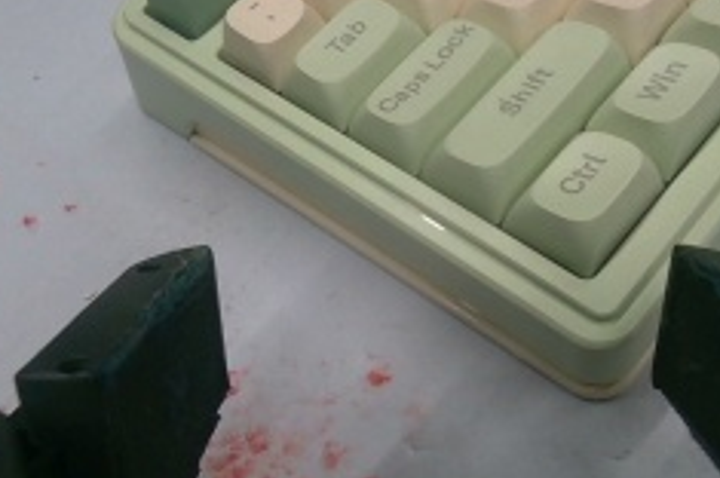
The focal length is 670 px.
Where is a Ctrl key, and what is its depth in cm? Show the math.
Location: (586, 203)
Endpoints: (544, 253), (630, 145)
Size in the image = √((630 − 544)² + (253 − 145)²) = 138 px
True size ≈ 2.2 cm
Distance = focal length × true size ÷ size in the image = 670 × 2.2 ÷ 138 = 10.7 cm
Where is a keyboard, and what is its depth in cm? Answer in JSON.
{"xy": [528, 124], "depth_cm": 11.4}
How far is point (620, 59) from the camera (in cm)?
12.0
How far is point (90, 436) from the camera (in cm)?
7.2
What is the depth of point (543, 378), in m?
0.126
